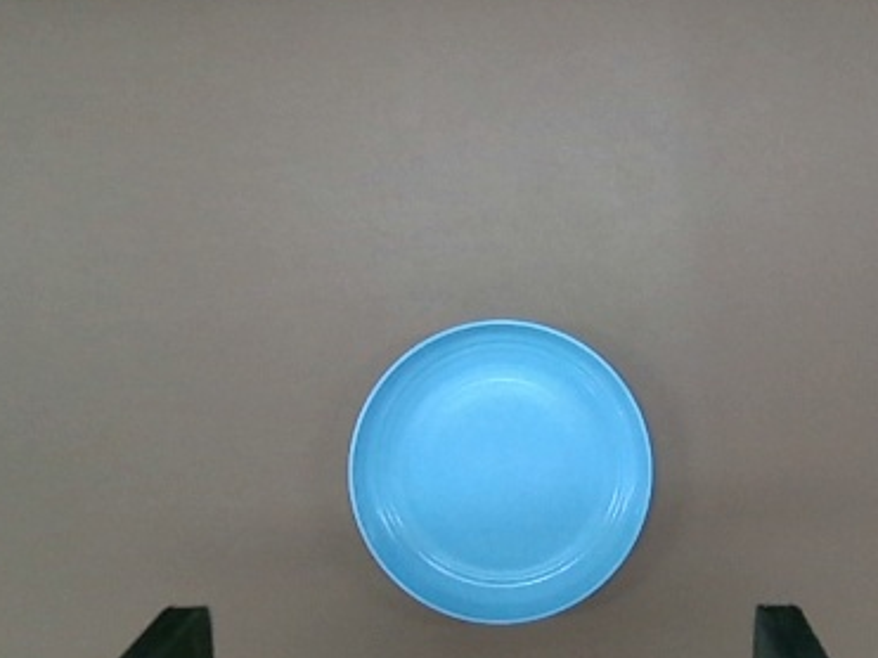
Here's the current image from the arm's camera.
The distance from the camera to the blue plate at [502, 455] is 61.5 centimetres.
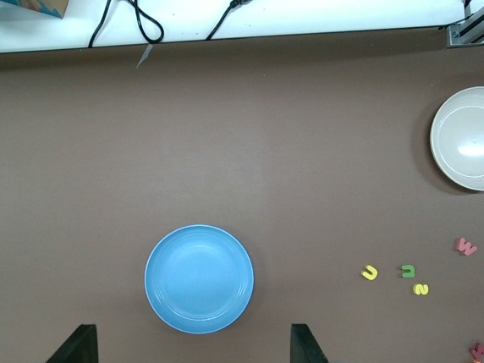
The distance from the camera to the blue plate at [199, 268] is 61.2 centimetres.
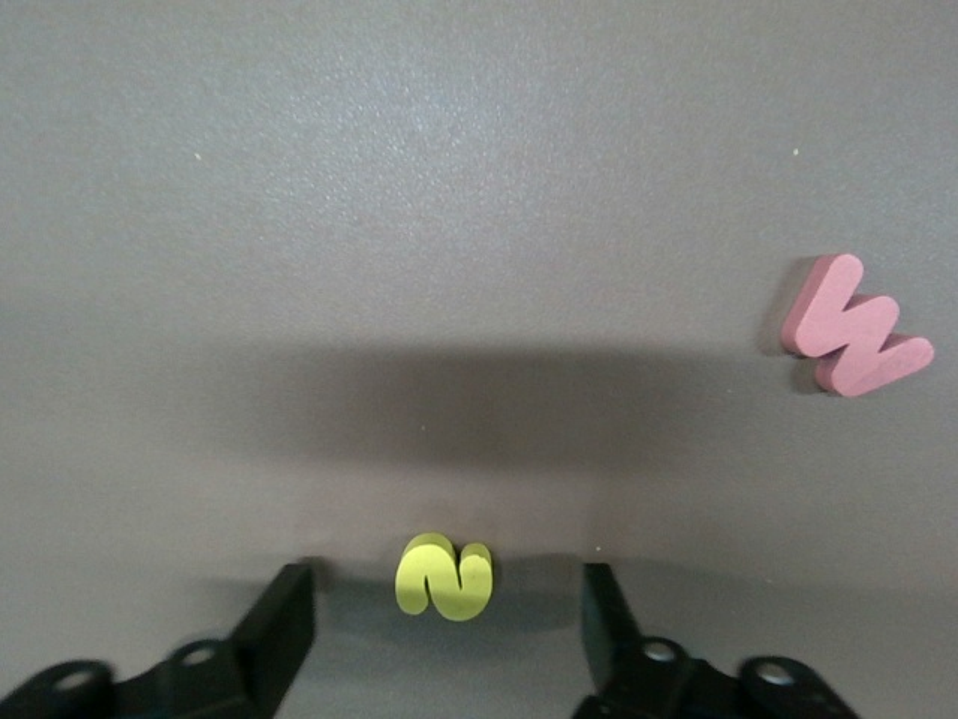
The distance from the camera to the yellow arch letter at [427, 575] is 14.7 centimetres.
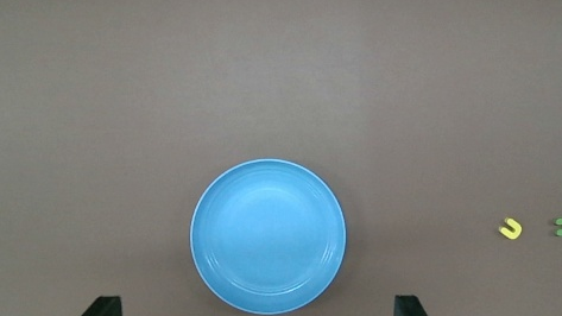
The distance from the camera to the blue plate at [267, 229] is 60.3 centimetres.
